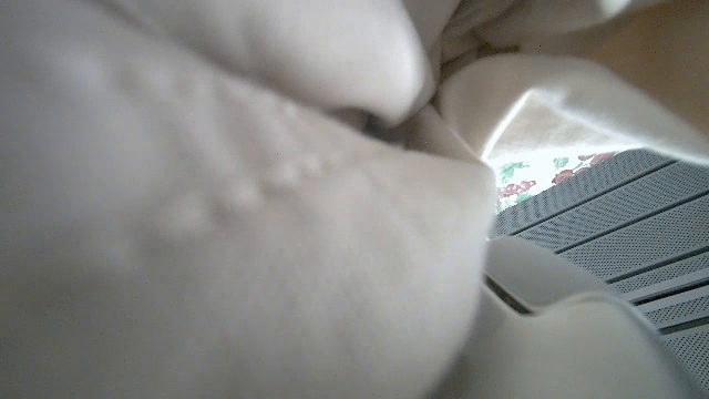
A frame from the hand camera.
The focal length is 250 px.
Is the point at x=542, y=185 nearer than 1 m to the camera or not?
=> Yes.
